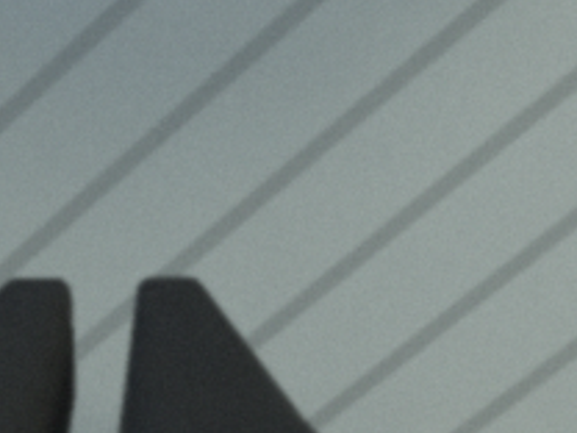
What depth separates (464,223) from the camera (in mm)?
193

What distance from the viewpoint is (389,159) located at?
7.45 inches

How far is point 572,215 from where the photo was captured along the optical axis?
7.62 inches

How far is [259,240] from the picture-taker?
193 mm
